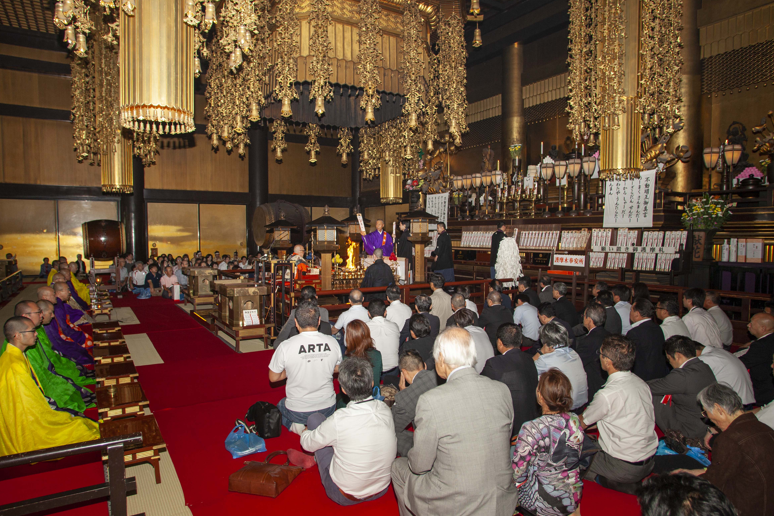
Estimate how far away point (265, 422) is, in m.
3.393
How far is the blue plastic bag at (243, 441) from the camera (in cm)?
322.1
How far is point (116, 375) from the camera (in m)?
3.625
